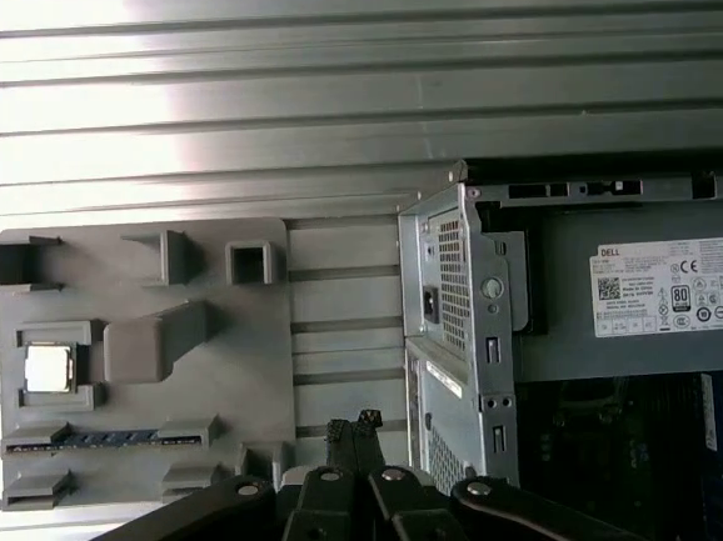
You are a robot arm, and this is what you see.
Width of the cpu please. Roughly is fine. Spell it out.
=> Thirty-three millimetres
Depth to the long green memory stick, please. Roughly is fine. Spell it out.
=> Three hundred fifty-six millimetres
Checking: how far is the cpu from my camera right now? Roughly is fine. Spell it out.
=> Three hundred fifty-six millimetres
